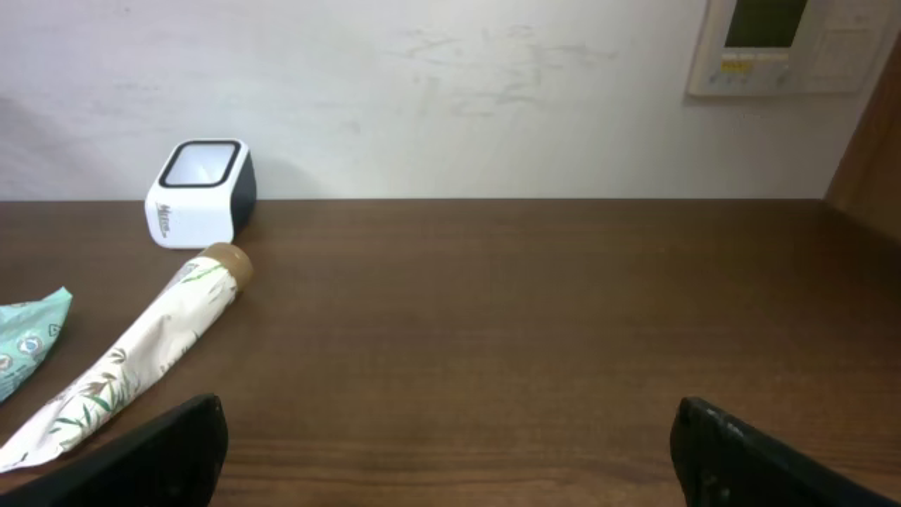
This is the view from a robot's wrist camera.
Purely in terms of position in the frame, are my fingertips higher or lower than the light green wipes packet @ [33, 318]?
Lower.
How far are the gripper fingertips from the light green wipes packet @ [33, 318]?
Approximately 39.0 cm.
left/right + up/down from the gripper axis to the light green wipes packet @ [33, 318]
Left 30.8 cm / down 11.4 cm.
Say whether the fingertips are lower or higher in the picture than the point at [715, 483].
Higher.
